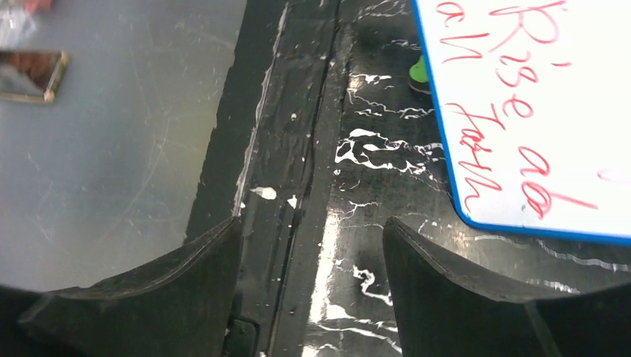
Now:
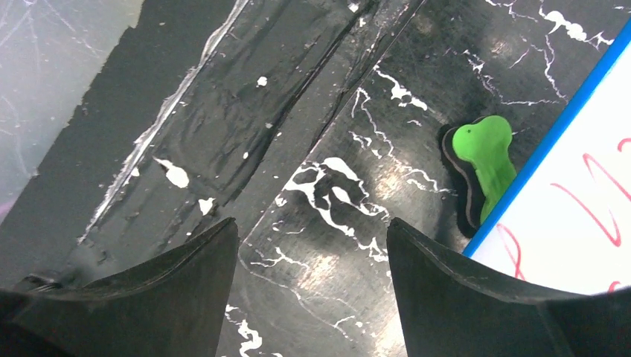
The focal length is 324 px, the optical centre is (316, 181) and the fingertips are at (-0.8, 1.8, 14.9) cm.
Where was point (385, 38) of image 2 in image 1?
[349, 63]
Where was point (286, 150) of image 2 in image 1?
[325, 148]
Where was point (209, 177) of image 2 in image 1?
[287, 183]
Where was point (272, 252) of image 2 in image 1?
[348, 206]
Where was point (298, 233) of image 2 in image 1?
[357, 184]
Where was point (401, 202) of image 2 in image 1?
[410, 131]
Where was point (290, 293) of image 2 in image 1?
[374, 227]
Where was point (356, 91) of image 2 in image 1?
[347, 91]
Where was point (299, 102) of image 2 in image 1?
[320, 119]
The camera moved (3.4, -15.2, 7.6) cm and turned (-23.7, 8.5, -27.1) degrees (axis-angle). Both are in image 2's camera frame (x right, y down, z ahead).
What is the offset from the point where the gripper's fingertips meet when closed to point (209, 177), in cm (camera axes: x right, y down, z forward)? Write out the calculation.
Match in image 1: (287, 183)
Lens distortion: small
Without the rotation = (287, 183) rotated by (23.7, -8.5, 27.1) degrees = (270, 16)
Disparity in y = 16 - 177 = -161 px
Pixels from centre = 16 - 181 = -165 px
Depth = (focal length * move down - pixels from centre * move ahead) / disparity = (324 * (-15.2) - (-165) * 7.6) / (-161) = (-4924.8 - (-1254)) / (-161) = -3670.8 / (-161) = 22.8 cm
Right of the camera = (x - centre x) * depth / focal length = (209 - 316) * 22.8 / 324 = -7.5 cm
Down from the camera = (y - centre y) * depth / focal length = (177 - 181) * 22.8 / 324 = -0.3 cm
From the fingertips = (right, down, depth) - fingertips = (-7.5, -0.3, 22.8) - (-0.8, 1.8, 14.9) = (-6.7, -2.1, 7.9) cm
Would closing now pinch that exact spot? no
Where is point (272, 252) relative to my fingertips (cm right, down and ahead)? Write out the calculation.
Match in image 1: (348, 206)
Lens distortion: small
Without the rotation = (348, 206) rotated by (23.7, -8.5, 27.1) degrees = (318, 74)
Disparity in y = 74 - 252 = -178 px
Pixels from centre = 74 - 181 = -107 px
Depth = (focal length * move down - pixels from centre * move ahead) / disparity = (324 * (-15.2) - (-107) * 7.6) / (-178) = (-4924.8 - (-813.2)) / (-178) = -4111.6 / (-178) = 23.1 cm
Right of the camera = (x - centre x) * depth / focal length = (272 - 316) * 23.1 / 324 = -3.1 cm
Down from the camera = (y - centre y) * depth / focal length = (252 - 181) * 23.1 / 324 = 5.1 cm
From the fingertips = (right, down, depth) - fingertips = (-3.1, 5.1, 23.1) - (-0.8, 1.8, 14.9) = (-2.3, 3.3, 8.2) cm
Would closing now pinch that exact spot? no
